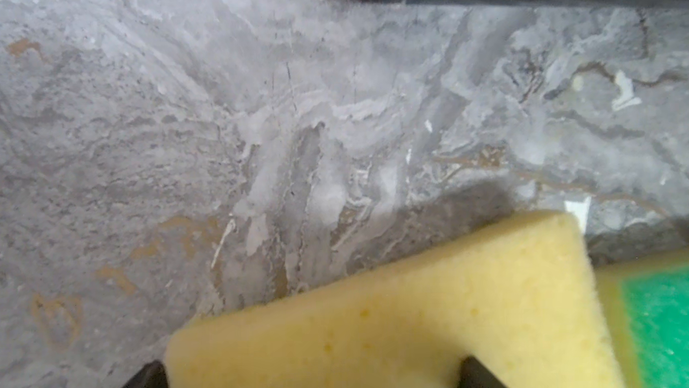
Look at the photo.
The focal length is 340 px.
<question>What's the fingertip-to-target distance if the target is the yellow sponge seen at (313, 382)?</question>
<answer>0.010 meters</answer>
